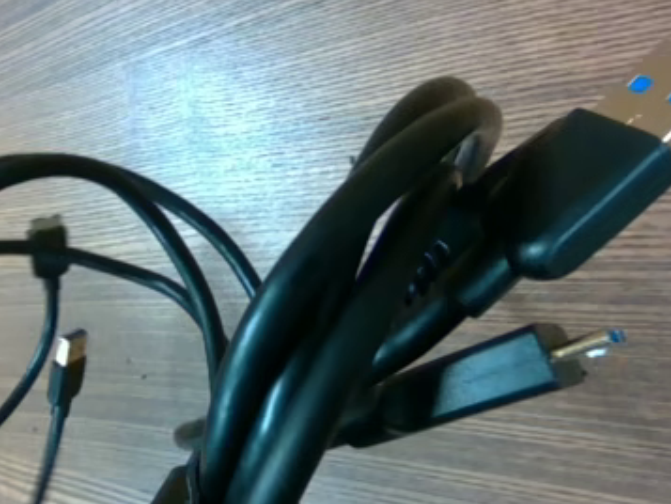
more remote of pixel (273, 442) and pixel (568, 307): pixel (568, 307)
pixel (365, 31) depth from viewpoint (centimetres): 24
real distance pixel (365, 31) to pixel (12, 70) (centimetres): 21
pixel (215, 151) depth value (centimetres): 27
distance from pixel (329, 249) to pixel (273, 442) (centimetres): 2
pixel (12, 70) z-depth (centimetres): 33
spatial distance pixel (215, 151) to pixel (104, 2) (centimetres): 10
